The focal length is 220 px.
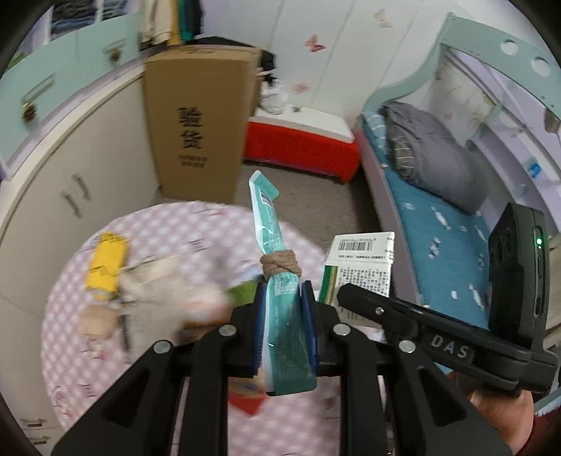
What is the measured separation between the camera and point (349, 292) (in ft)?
0.419

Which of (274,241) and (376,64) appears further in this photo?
(376,64)

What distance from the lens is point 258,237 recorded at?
145 millimetres

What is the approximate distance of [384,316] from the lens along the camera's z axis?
0.100 metres

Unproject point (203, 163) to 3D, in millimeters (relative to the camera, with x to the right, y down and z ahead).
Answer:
(-387, -352, 976)

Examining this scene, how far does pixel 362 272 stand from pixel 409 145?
1184 millimetres

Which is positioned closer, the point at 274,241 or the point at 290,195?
the point at 274,241

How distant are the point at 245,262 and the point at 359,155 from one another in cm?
129.2

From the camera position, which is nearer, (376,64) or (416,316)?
(416,316)

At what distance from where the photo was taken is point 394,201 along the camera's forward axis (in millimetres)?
987

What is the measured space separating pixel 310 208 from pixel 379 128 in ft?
2.497

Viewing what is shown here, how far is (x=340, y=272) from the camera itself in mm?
161

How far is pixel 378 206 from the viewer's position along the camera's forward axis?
43.97 inches

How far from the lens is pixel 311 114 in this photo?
4.311 feet

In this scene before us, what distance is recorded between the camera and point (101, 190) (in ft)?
1.866

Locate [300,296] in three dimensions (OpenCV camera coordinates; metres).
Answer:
(0.010, 0.034, 0.115)

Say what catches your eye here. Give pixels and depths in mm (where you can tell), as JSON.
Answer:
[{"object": "brown hair tie", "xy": [281, 265]}, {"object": "long teal toothbrush pack", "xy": [272, 225], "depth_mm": 154}, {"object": "yellow box", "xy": [105, 263], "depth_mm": 217}]

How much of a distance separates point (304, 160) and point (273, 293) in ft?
4.507
